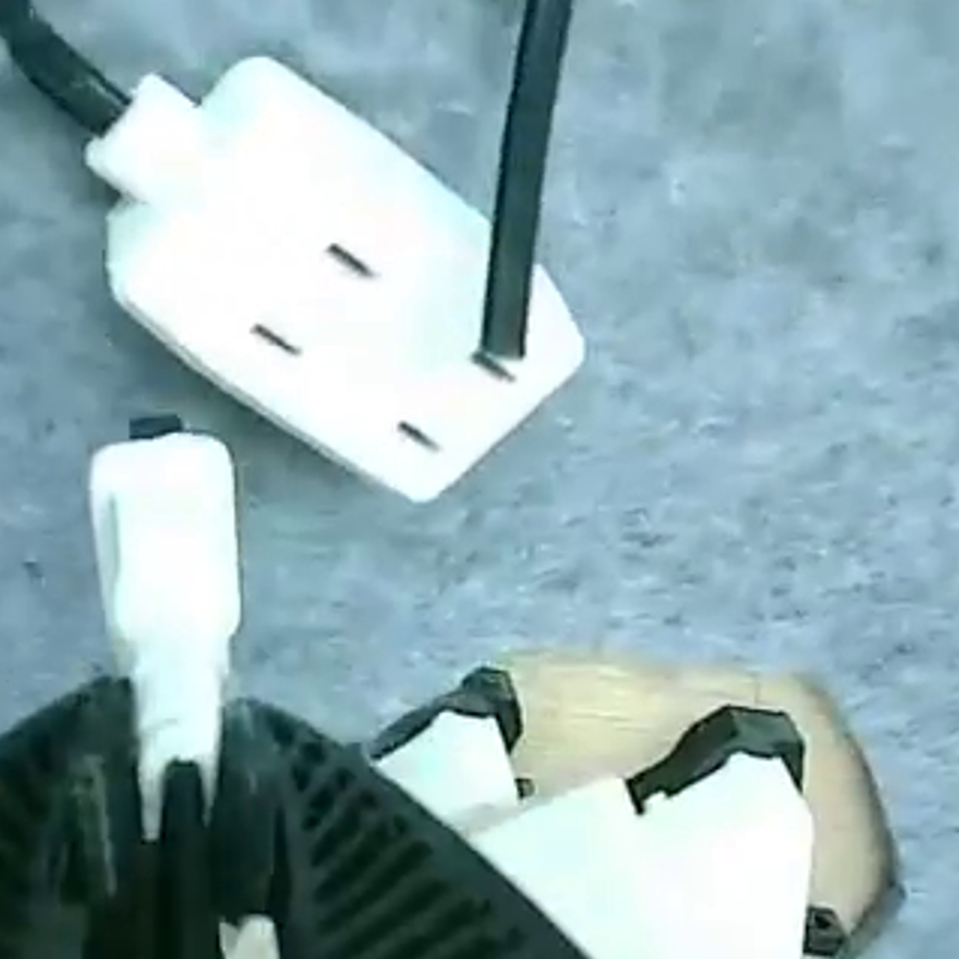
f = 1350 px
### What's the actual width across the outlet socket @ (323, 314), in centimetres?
Approximately 3.2 cm.

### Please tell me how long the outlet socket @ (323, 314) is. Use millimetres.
Roughly 55 mm.

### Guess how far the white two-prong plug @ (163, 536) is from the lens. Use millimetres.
Depth: 138 mm.

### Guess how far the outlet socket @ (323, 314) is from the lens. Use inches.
Roughly 5.8 in from the viewpoint.

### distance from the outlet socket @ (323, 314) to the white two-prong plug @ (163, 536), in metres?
Close to 0.030 m.

